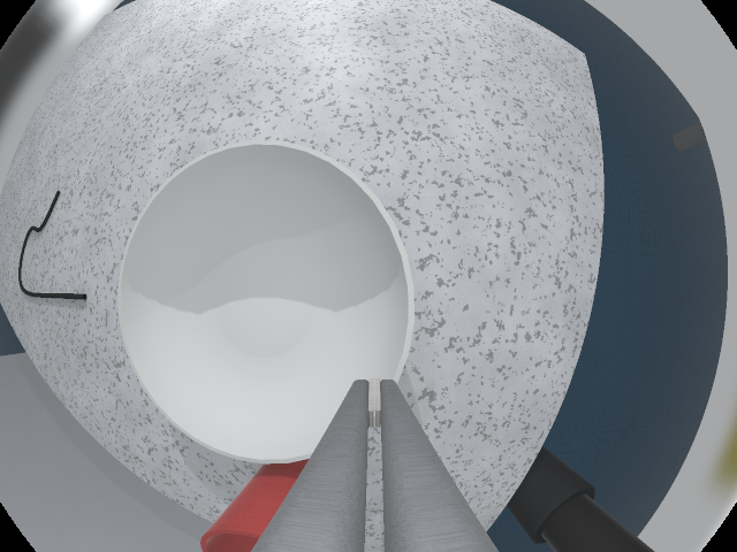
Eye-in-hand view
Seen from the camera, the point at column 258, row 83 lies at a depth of 7.1 inches.
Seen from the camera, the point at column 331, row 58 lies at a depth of 7.3 inches.
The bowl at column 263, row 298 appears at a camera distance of 6.6 inches.
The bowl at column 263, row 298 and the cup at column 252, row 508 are 5.0 inches apart.
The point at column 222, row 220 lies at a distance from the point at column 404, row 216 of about 4.9 inches.
